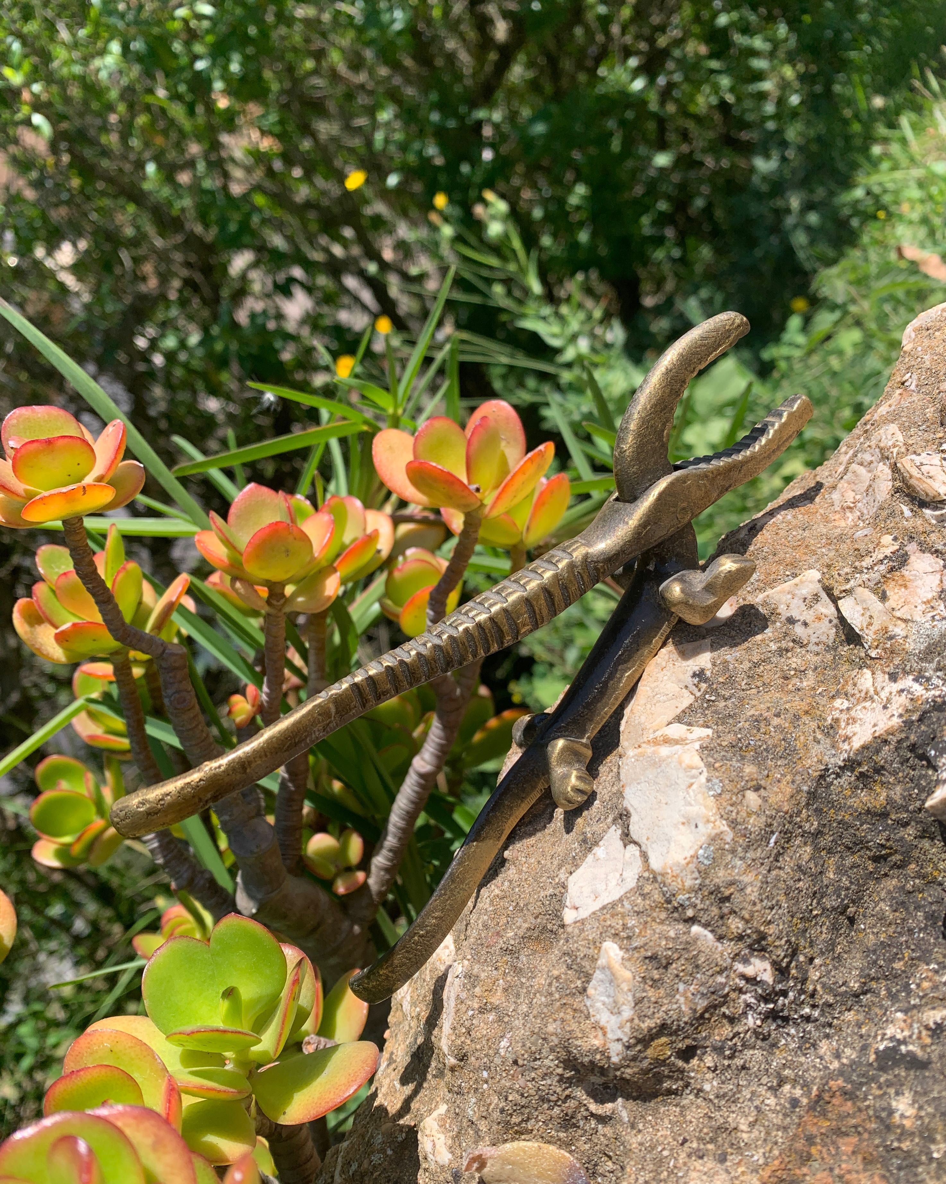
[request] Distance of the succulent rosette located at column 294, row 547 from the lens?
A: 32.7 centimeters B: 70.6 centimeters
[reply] A
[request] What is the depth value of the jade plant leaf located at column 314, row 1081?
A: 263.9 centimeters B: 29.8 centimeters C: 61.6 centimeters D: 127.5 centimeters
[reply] B
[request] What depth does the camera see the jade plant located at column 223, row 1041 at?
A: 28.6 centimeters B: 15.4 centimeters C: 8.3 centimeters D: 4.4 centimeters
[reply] A
